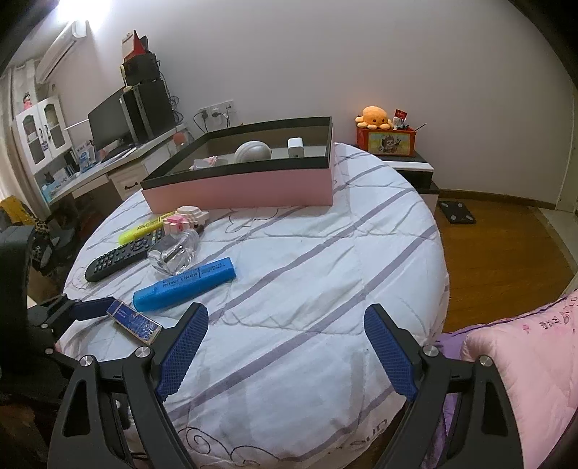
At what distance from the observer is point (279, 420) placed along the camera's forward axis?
0.097m

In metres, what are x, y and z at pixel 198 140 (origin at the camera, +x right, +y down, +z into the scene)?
(-0.183, -0.228, 0.413)

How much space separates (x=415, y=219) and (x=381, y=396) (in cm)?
17.5

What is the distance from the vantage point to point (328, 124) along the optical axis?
37.7 cm

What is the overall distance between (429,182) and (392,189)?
1.022 m

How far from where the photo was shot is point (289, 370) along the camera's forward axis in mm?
119

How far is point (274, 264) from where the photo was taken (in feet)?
0.627

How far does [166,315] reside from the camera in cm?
16.6

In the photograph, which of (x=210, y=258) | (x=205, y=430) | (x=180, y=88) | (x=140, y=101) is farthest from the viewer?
(x=180, y=88)

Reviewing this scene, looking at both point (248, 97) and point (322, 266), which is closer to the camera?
point (322, 266)

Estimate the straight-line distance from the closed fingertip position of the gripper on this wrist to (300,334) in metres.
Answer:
0.024

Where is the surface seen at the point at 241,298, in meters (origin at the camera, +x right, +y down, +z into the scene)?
(-0.034, 0.040, 0.169)

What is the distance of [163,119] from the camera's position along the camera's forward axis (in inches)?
41.34

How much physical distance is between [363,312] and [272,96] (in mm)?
1354

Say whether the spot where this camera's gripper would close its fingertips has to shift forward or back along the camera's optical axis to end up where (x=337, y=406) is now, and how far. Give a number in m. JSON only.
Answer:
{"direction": "back", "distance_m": 0.030}

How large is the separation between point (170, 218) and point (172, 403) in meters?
0.191

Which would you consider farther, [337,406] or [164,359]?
[337,406]

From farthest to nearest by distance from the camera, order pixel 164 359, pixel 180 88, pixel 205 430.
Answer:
pixel 180 88 → pixel 205 430 → pixel 164 359

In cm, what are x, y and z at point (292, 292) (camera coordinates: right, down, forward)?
(0.6, 3.4, 16.5)

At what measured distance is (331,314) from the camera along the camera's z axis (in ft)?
0.474

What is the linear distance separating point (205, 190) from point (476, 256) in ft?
4.578

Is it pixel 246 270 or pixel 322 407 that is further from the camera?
pixel 246 270

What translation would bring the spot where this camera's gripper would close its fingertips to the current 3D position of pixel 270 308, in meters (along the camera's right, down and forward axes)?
(-0.012, 0.008, 0.028)

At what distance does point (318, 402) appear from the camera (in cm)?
10.3

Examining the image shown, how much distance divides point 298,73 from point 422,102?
0.785 m

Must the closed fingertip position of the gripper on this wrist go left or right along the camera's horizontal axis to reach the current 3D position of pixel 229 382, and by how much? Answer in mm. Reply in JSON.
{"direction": "left", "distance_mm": 35}

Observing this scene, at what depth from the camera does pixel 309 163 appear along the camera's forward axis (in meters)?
0.220
